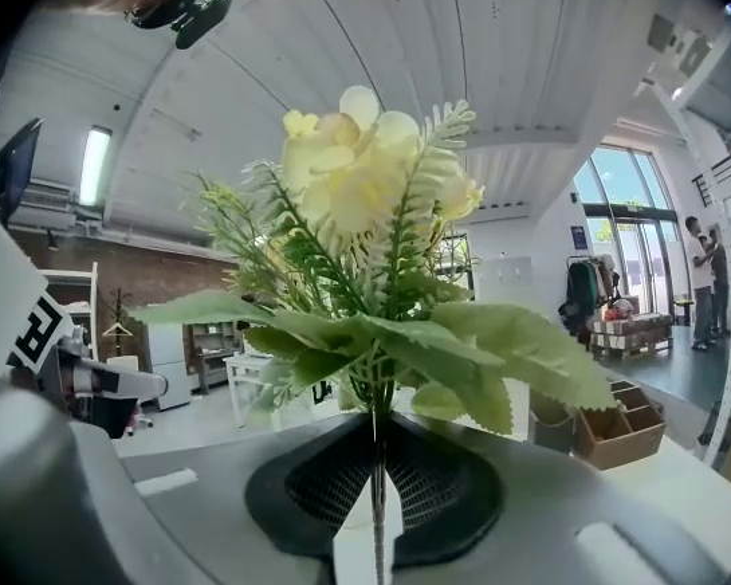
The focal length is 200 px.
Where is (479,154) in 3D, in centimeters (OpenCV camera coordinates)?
(131.5, -167.3, 198.6)

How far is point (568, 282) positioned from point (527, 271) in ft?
2.957

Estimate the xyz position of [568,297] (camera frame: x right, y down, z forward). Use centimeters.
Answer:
(331.9, -0.4, 244.7)

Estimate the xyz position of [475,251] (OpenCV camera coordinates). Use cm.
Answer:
(198.1, -77.6, 337.2)

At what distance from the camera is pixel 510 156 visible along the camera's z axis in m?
1.910

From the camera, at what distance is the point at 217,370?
3.195 meters

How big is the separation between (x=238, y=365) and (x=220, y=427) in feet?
2.947

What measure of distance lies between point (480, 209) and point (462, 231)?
1.723 ft

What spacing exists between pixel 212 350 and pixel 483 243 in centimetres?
527.9

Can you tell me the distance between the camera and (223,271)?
12.274ft

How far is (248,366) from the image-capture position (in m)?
1.658

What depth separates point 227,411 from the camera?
2176mm

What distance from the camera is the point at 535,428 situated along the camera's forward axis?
0.845ft

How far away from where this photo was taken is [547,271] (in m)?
2.719

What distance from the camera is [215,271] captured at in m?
3.585

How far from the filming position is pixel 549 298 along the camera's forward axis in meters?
2.659
